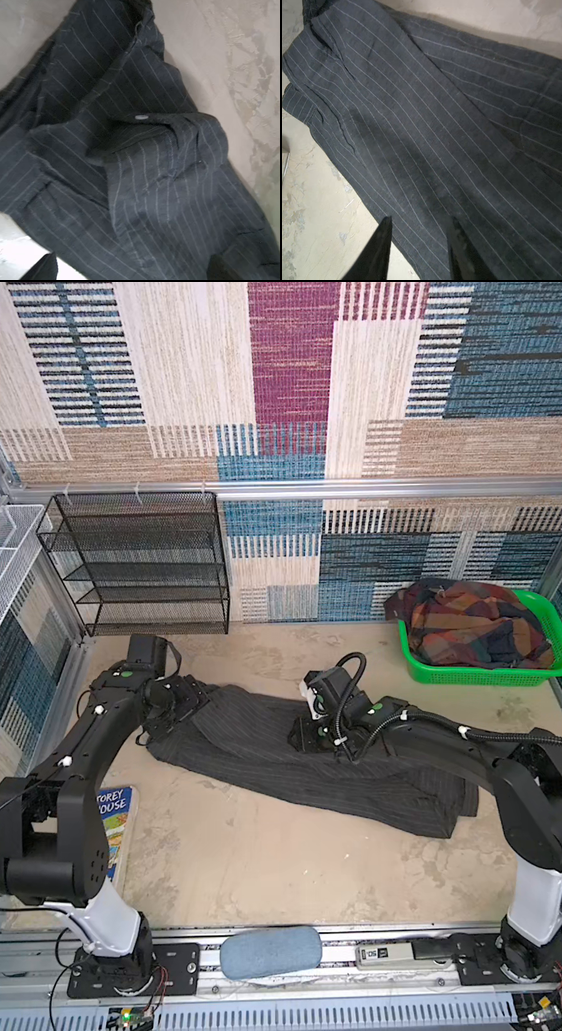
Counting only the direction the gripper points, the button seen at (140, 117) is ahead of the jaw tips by 3.9 inches.
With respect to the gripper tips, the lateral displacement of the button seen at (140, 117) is 0.3 inches to the right.
